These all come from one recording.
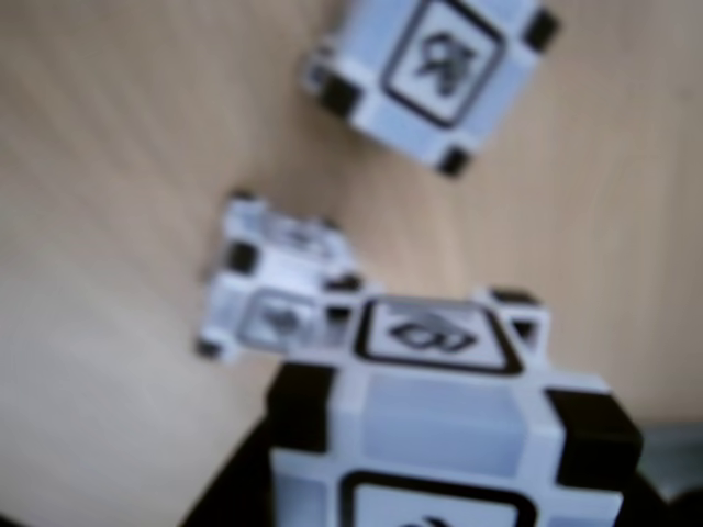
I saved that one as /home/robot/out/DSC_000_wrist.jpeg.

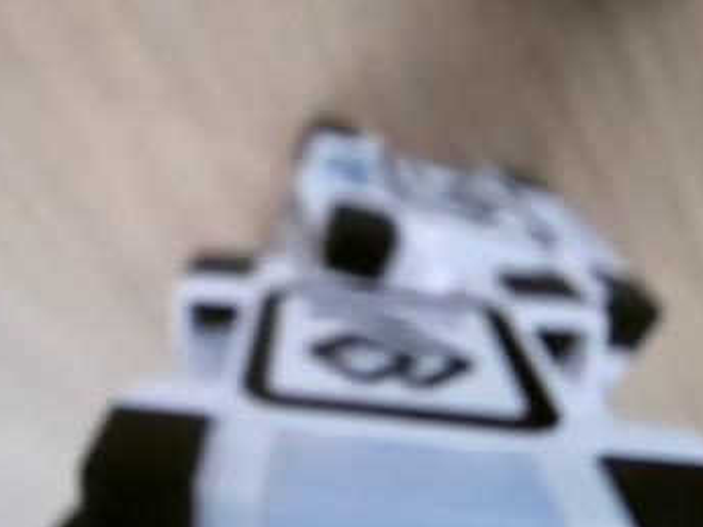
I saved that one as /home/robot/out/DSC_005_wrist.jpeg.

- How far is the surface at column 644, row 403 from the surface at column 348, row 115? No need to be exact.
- 16cm
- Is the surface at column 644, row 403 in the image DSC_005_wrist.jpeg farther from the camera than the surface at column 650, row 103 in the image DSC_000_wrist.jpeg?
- yes
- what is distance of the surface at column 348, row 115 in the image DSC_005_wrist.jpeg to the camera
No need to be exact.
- 14cm
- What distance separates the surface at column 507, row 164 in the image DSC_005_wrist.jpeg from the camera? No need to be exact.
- 16cm
